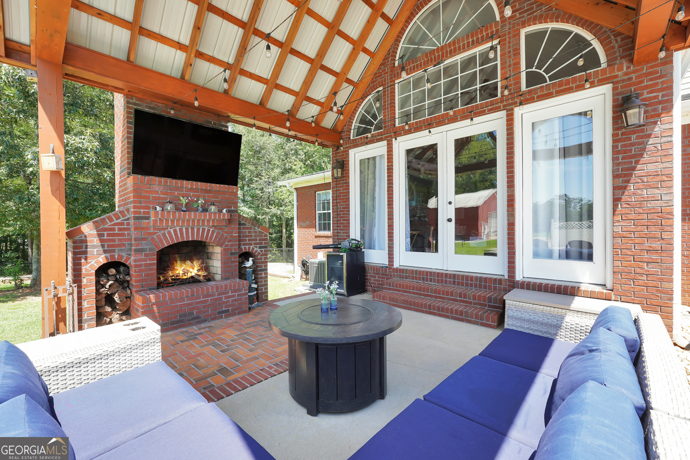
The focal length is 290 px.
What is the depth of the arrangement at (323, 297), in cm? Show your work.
Edges: (321, 287), (327, 312)
Physical span ≈ 22.8 cm
Span in pixels = √((327 - 321)² + (312 - 287)²) = 26 px
Depth = focal length × physical span / span in pixels = 290 × 22.8 / 26 = 254.3 cm
